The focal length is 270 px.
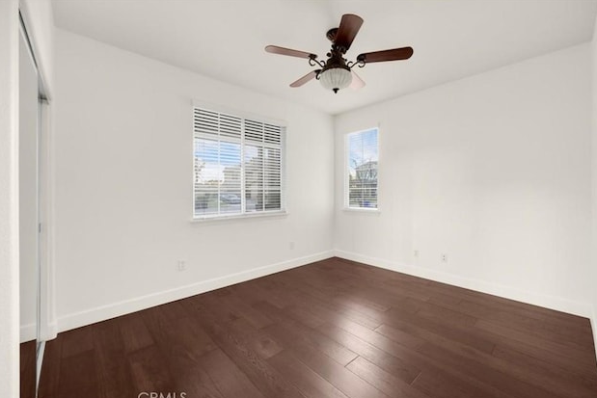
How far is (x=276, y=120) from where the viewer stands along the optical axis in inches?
164

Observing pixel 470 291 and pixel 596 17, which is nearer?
pixel 596 17

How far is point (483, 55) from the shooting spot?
2.92 metres

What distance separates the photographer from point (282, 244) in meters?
4.31

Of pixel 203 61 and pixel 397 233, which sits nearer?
pixel 203 61

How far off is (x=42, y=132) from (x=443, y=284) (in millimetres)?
4685

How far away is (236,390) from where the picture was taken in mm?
1714

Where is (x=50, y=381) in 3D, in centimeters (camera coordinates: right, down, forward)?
(-169, 124, 179)

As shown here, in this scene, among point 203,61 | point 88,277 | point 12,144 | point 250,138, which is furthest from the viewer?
point 250,138

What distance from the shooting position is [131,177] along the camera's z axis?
2.83 m

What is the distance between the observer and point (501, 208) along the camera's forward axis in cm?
322

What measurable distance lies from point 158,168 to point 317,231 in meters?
2.90

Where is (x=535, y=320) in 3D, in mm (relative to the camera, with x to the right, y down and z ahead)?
(2358, 1209, 2633)

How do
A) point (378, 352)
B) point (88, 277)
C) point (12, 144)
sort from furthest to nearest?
point (88, 277), point (378, 352), point (12, 144)

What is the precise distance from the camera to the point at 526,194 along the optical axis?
305 centimetres

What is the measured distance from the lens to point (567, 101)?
2788 millimetres

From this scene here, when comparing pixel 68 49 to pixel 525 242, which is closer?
pixel 68 49

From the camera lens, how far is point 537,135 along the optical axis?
2.97m

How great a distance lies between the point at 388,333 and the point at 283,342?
37.6 inches

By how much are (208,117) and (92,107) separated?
1225 millimetres

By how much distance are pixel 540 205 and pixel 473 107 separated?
55.6 inches

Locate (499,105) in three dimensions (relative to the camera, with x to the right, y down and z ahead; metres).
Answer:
(2.43, -1.13, 3.22)

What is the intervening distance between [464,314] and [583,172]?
1879mm
